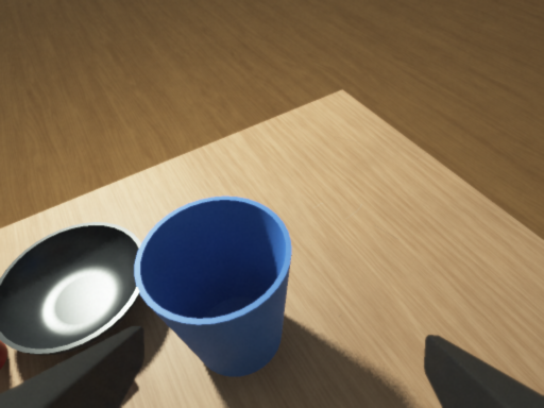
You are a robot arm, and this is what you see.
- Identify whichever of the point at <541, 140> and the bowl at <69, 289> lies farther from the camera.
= point at <541, 140>
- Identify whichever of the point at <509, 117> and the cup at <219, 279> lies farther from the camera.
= point at <509, 117>
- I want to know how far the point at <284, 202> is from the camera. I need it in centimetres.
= 38
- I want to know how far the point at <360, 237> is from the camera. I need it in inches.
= 14
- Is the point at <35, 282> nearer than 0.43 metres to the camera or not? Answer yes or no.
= Yes
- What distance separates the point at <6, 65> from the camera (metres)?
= 2.13
